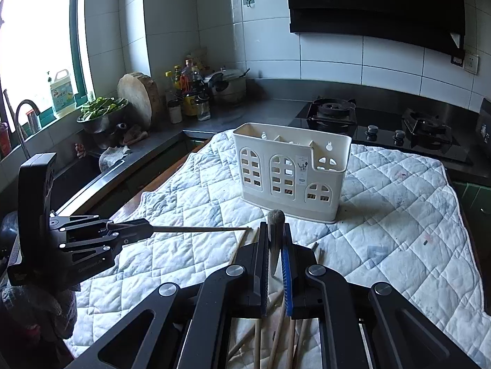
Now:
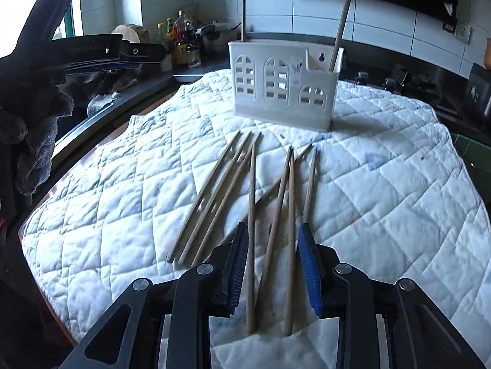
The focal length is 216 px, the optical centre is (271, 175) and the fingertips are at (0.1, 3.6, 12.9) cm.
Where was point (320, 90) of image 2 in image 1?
[326, 188]
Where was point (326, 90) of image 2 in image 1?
[333, 187]
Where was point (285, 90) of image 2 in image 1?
[291, 186]
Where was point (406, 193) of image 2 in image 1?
[403, 289]
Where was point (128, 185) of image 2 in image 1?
[146, 279]
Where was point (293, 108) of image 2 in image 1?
[299, 202]
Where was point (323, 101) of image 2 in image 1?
[329, 198]
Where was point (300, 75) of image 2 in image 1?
[305, 173]
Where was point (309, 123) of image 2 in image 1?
[315, 216]
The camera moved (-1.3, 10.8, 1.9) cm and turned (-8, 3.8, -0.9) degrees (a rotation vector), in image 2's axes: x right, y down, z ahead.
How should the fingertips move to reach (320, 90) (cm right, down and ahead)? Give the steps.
In image 1: (326, 188)
Lens distortion: too large to triangulate
Depth ~ 31.7 cm
Right of the camera ~ 7.8 cm
Down from the camera ~ -13.5 cm
Offset = (right, down, depth) - fingertips = (7.8, -13.5, 31.7) - (0.1, 3.6, 12.9) = (7.7, -17.1, 18.8) cm
Would the fingertips close on that exact spot? no
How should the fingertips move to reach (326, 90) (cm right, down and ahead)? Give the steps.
In image 1: (333, 187)
Lens distortion: too large to triangulate
Depth ~ 31.1 cm
Right of the camera ~ 8.7 cm
Down from the camera ~ -13.3 cm
Offset = (right, down, depth) - fingertips = (8.7, -13.3, 31.1) - (0.1, 3.6, 12.9) = (8.6, -16.9, 18.2) cm
Would the fingertips close on that exact spot? no
